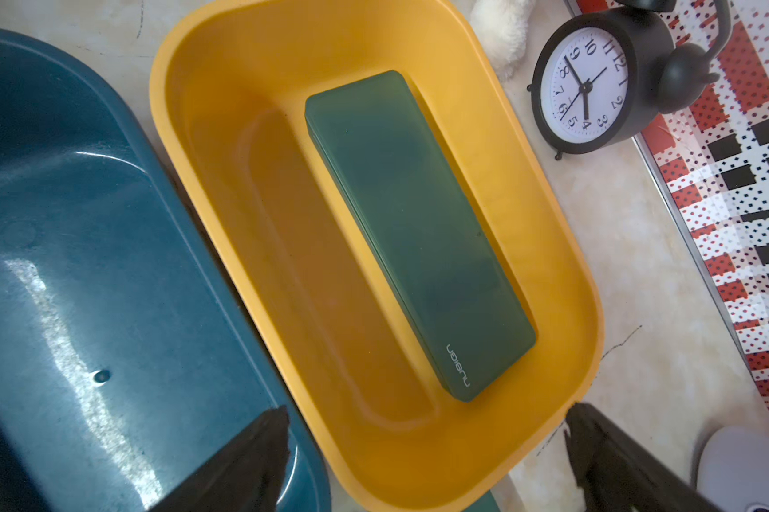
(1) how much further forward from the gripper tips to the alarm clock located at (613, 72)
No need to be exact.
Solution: 18 cm
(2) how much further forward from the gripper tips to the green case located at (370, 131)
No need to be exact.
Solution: 14 cm
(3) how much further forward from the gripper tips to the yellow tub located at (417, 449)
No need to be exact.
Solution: 4 cm
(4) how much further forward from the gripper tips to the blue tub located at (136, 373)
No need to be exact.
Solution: 5 cm
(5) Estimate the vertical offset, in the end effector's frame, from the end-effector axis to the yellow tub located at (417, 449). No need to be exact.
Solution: Down: 8 cm
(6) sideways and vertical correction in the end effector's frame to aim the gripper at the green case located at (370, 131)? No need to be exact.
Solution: Left: 4 cm / up: 7 cm
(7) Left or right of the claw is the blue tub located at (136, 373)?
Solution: Left
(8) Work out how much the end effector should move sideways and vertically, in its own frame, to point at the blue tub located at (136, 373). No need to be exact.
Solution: Left: 15 cm / down: 3 cm
